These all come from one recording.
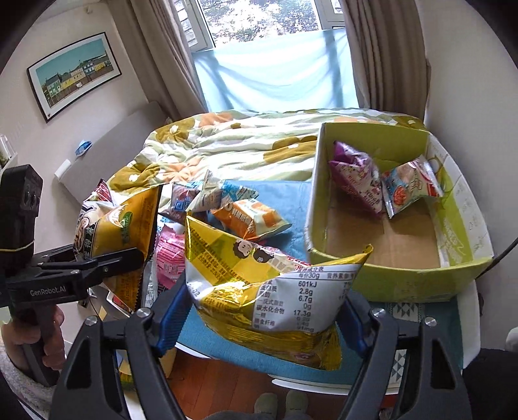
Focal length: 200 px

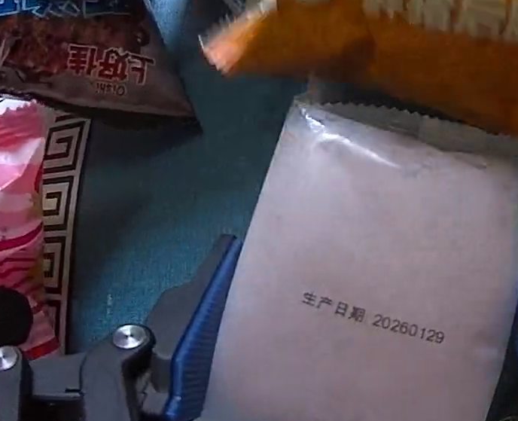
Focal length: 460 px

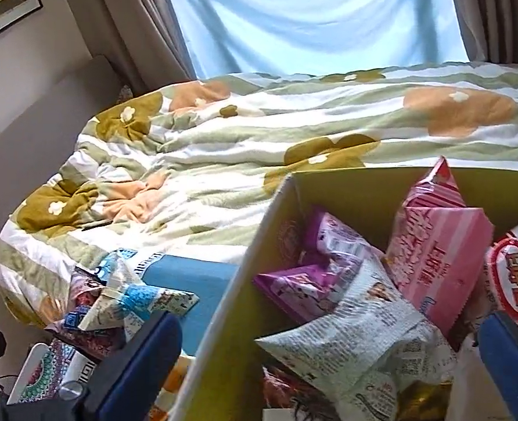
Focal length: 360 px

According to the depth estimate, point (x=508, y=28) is 95.0 cm from the camera.
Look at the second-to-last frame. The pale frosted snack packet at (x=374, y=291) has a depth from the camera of 9.6 cm.
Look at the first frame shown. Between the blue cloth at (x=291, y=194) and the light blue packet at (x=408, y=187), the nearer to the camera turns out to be the light blue packet.
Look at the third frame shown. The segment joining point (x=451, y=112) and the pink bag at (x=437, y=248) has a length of 74.0 cm.
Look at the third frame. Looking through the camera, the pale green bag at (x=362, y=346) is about 20.8 cm away.
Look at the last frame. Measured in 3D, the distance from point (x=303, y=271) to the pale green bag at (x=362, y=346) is 9.5 cm.
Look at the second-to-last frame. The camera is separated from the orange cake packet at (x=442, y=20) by 9.8 cm.
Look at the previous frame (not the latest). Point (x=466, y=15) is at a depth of 9.3 cm.
